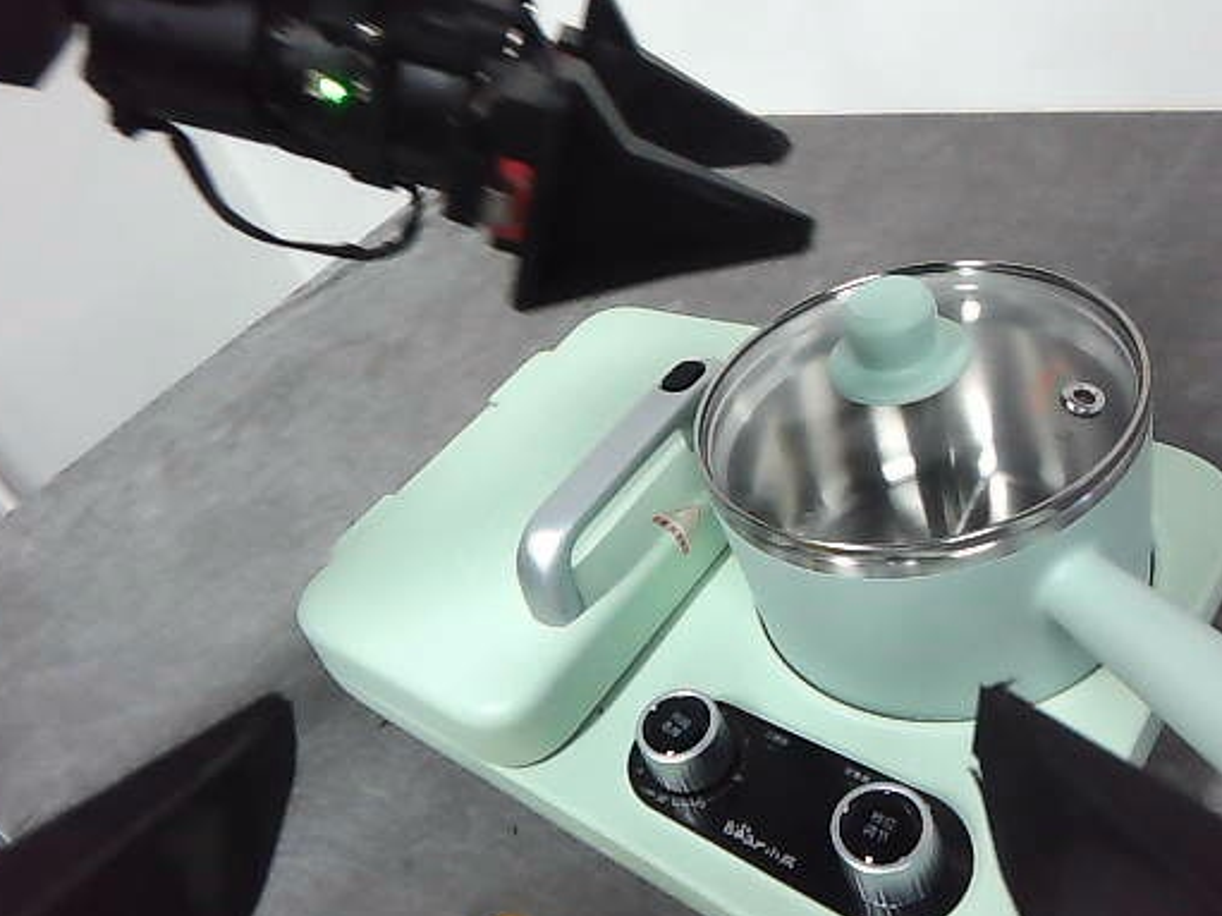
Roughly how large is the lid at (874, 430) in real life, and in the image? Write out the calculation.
Actual size ≈ 15.4 cm
Endpoints: (707, 473), (1147, 360)
Size in the image = √((1147 - 707)² + (473 - 360)²) = 454 px
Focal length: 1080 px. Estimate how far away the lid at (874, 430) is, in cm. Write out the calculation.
Distance = focal length × actual size / size in the image = 1080 × 15.4 / 454 = 36.6 cm
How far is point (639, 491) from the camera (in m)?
0.46
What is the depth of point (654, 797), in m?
0.40
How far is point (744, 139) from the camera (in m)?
0.39
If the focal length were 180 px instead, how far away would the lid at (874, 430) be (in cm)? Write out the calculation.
Distance = focal length × actual size / size in the image = 180 × 15.4 / 454 = 6.1 cm
